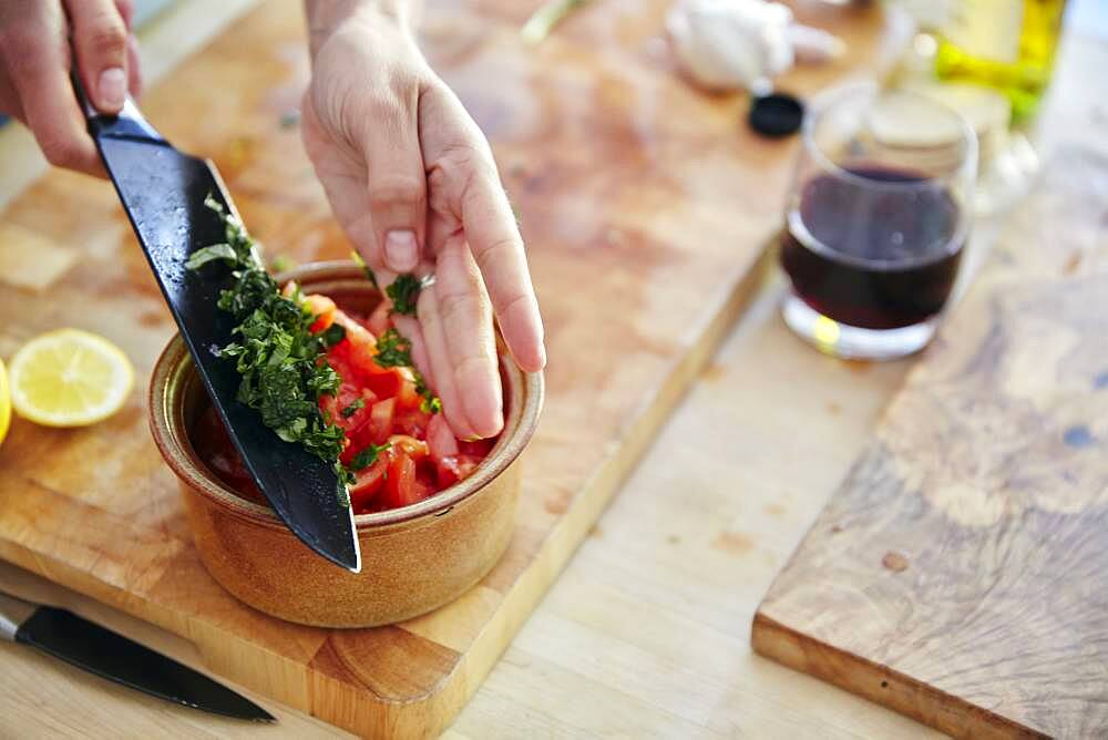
### how wide the brown ceramic bowl seen at 386,538 is? Reply in plain English.
Looks like 123 mm.

### How much is the width of the lemon half seen at 69,379? Reply in plain English.
50 mm

### Which sits in front relative to the camera, the lemon half seen at 69,379 or the brown ceramic bowl seen at 386,538? Reply in plain English.
The brown ceramic bowl is nearer the lens.

### How far into the scene is the knife seen at 206,329, counting from the camera? Reply in plain English.
Maybe 745 mm.

